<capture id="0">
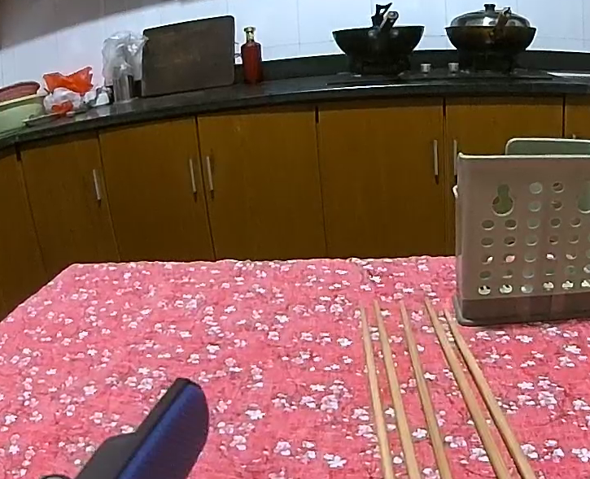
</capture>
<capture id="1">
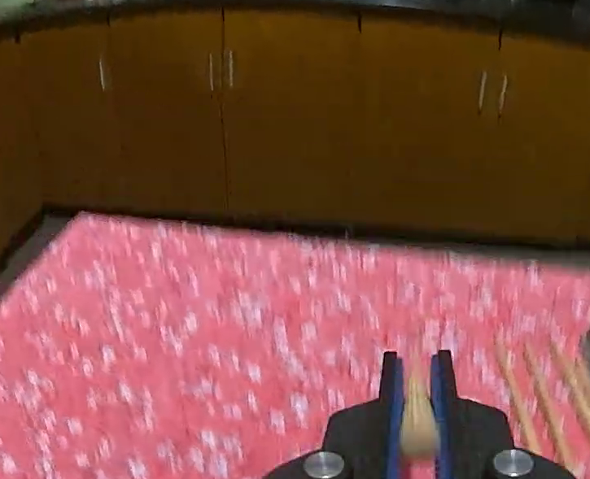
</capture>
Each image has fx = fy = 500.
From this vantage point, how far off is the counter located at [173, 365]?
The counter located at [173, 365] lies at roughly 0.33 m from the camera.

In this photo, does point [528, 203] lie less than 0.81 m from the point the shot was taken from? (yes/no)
No.

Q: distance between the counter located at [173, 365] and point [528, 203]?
distance from the counter located at [173, 365] to point [528, 203] is roughly 1.36 m

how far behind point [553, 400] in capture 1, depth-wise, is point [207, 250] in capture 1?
The extra depth of point [207, 250] in capture 1 over point [553, 400] in capture 1 is 0.15 m.

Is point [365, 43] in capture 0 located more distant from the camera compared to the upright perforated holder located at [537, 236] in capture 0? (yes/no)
Yes.

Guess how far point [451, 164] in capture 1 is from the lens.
Judging by eye, point [451, 164] in capture 1 is 1.39 m from the camera.

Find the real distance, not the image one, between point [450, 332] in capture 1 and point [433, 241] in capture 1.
Point [450, 332] in capture 1 and point [433, 241] in capture 1 sit about 1.25 m from each other.

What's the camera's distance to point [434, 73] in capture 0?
Point [434, 73] in capture 0 sits 1.50 m from the camera.

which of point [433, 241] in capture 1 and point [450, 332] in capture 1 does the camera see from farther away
Comparing point [433, 241] in capture 1 with point [450, 332] in capture 1, the object at greater depth is point [433, 241] in capture 1.

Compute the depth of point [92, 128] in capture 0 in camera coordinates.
Point [92, 128] in capture 0 has a depth from the camera of 1.59 m.

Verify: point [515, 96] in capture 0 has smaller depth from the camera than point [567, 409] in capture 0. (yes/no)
No.

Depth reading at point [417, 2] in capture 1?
Point [417, 2] in capture 1 has a depth from the camera of 1.18 m.

